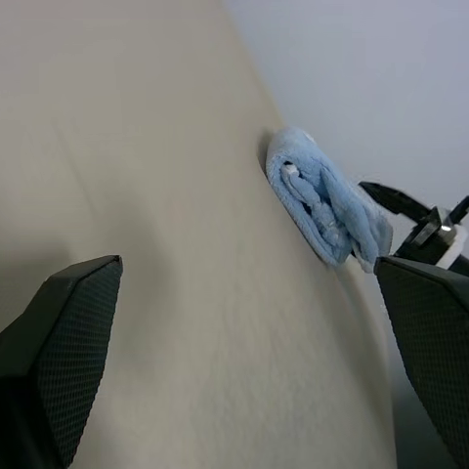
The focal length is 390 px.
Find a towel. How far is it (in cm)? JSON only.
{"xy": [339, 220], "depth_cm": 39.1}
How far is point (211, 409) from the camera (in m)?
0.163
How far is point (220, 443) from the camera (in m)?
0.159
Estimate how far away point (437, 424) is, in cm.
7.6
